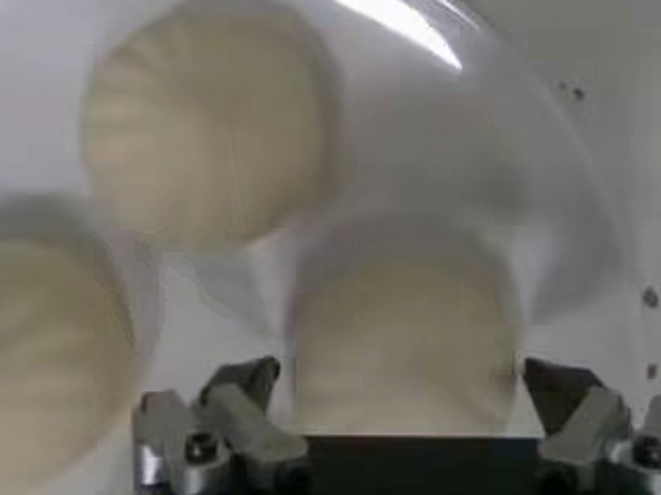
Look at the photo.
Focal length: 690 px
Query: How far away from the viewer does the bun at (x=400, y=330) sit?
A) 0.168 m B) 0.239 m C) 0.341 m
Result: B) 0.239 m
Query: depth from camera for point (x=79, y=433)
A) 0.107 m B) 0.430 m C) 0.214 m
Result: C) 0.214 m
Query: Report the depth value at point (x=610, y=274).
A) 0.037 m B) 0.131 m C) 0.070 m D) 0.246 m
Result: D) 0.246 m
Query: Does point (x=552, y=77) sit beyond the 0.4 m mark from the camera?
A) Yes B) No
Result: B) No
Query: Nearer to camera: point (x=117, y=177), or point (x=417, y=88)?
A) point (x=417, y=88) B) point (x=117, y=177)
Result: B) point (x=117, y=177)
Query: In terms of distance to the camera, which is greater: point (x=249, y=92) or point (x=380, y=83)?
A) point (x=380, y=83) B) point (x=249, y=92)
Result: A) point (x=380, y=83)
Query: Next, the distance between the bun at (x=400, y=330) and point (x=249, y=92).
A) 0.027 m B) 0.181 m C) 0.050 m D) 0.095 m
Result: D) 0.095 m
